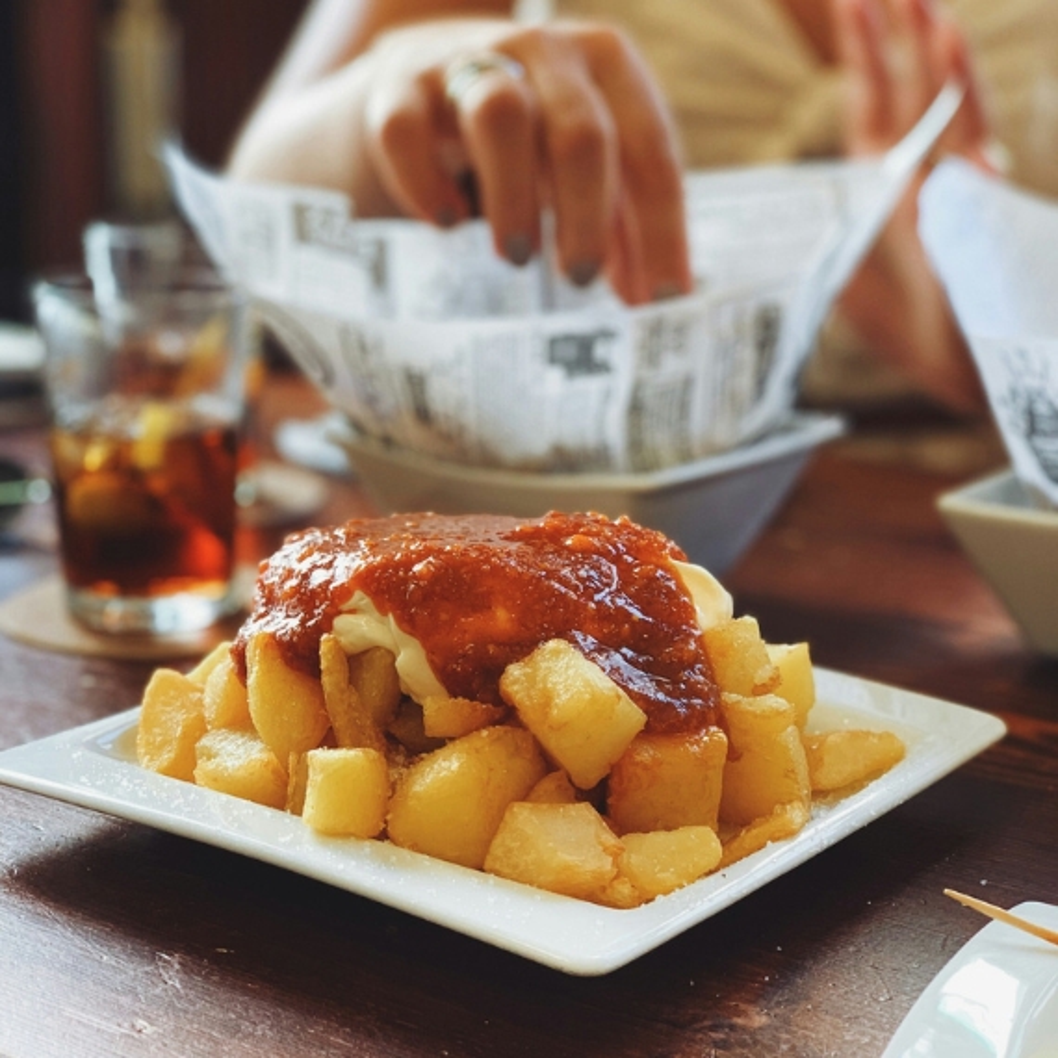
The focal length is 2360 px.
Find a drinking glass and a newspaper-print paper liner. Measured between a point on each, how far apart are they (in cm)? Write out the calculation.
Drinking glass: at (145, 444), depth: about 71.2 cm
Newspaper-print paper liner: at (557, 336), depth: about 69.1 cm
Gap across the image: about 12.8 cm
Depth gap = 71.2 - 69.1 = 2.1 cm
Straight-line distance = sqrt(gap across the image^2 + depth gap^2) = sqrt(12.8^2 + 2.1^2) = 13.0 cm
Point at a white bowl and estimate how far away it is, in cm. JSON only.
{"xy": [652, 500], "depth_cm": 69.6}
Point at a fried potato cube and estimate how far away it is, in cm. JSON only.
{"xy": [464, 793], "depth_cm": 51.2}
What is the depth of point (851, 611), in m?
0.736
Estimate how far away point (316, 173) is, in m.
0.921
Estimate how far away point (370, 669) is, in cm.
53.5
